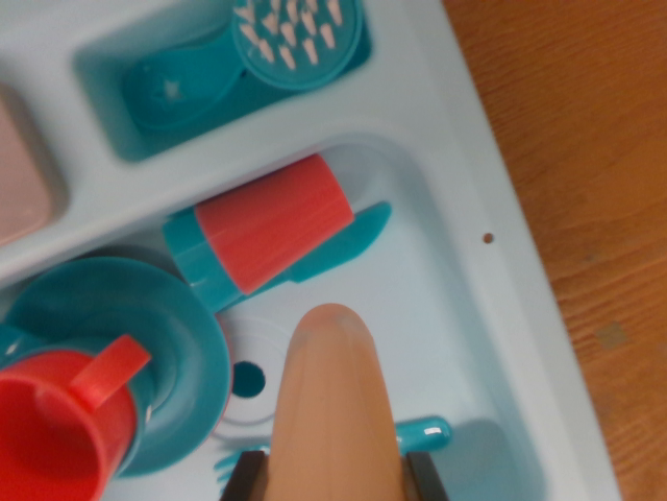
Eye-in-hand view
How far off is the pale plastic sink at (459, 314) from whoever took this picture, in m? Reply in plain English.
Along the camera's viewing axis, the pale plastic sink at (459, 314) is 0.263 m out.
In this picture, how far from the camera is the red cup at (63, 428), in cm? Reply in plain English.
The distance from the camera to the red cup at (63, 428) is 25.5 cm.
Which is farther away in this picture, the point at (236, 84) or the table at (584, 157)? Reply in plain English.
Comparing the table at (584, 157) and the point at (236, 84), the more distant object is the table at (584, 157).
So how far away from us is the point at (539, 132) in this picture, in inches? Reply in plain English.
The depth of the point at (539, 132) is 12.0 in.
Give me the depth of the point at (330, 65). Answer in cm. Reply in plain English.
Seen from the camera, the point at (330, 65) lies at a depth of 20.0 cm.
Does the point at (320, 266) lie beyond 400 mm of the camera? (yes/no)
No.
